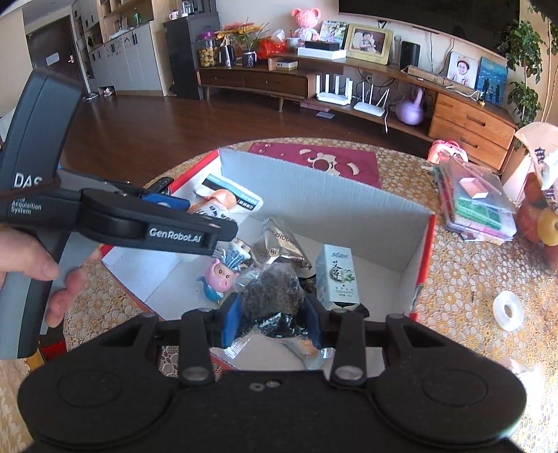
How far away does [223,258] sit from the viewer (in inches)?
11.46

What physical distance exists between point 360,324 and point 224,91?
8.743 feet

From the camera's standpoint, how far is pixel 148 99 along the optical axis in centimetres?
262.2

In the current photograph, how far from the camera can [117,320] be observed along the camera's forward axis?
0.924 feet

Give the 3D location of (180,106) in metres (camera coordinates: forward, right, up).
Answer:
(2.235, -0.930, 1.318)

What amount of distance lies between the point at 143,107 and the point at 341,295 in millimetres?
3098

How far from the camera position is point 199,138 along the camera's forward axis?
1.696m

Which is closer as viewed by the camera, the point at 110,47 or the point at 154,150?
the point at 154,150

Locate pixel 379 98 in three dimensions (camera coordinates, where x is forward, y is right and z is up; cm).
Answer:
(148.5, 72.0, 95.8)

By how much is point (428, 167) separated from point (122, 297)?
2.002 ft

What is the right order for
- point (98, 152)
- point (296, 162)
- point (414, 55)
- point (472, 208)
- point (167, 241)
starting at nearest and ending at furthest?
1. point (167, 241)
2. point (472, 208)
3. point (296, 162)
4. point (414, 55)
5. point (98, 152)

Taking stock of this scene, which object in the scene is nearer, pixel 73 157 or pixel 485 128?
pixel 485 128

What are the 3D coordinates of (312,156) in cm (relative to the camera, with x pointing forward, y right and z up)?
(46.6, 7.2, 15.2)

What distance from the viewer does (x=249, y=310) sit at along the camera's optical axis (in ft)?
0.417

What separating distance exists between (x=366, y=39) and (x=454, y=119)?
2.731 ft

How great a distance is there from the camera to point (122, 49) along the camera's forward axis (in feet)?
7.650

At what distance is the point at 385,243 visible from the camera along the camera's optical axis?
0.288 meters

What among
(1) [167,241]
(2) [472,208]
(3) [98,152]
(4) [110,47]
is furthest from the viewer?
(4) [110,47]

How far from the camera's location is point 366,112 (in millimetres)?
1457

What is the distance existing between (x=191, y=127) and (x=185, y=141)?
23.7 centimetres

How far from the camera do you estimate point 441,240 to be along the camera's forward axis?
1.129ft

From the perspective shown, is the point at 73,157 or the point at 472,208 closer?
the point at 472,208

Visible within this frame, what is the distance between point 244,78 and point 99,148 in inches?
55.71
